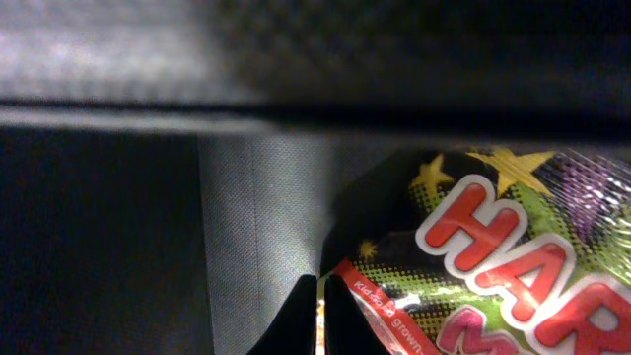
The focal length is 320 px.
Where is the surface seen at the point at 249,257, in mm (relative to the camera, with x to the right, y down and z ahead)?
(-23, 27, 108)

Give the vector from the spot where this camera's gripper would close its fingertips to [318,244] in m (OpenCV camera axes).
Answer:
(0.001, -0.013, 0.006)

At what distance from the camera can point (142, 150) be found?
10.4 cm

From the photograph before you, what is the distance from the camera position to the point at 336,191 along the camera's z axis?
0.316 feet

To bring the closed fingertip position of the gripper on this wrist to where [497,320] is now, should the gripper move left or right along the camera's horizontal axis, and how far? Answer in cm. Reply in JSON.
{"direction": "right", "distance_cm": 4.7}

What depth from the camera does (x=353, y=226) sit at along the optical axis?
9.8 centimetres

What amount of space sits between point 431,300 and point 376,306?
0.048 feet

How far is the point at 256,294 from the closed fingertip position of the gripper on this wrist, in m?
0.027

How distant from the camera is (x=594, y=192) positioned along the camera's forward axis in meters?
0.080

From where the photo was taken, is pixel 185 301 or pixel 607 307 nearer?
pixel 607 307

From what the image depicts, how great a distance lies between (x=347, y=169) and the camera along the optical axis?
0.095m

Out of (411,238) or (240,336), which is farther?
(240,336)

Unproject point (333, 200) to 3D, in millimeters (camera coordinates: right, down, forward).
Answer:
(5, 7, 97)

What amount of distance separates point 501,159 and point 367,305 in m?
0.053

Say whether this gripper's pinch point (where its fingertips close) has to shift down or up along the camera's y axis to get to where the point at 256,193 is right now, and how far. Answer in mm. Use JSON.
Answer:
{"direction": "up", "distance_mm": 29}

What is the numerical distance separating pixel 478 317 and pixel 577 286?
0.082ft

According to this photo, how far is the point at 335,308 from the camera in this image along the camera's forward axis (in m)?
0.071

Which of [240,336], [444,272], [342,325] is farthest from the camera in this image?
[240,336]

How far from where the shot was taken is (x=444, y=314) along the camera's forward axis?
84 mm

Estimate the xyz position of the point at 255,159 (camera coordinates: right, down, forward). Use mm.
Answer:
(-19, -6, 98)

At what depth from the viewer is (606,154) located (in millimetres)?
79

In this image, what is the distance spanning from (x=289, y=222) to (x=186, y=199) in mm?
37

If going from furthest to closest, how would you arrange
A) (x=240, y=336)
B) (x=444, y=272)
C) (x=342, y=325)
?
(x=240, y=336) → (x=444, y=272) → (x=342, y=325)

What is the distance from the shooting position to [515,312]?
81 mm

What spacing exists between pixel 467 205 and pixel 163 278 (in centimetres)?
10.5

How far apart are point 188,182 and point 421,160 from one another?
7.4cm
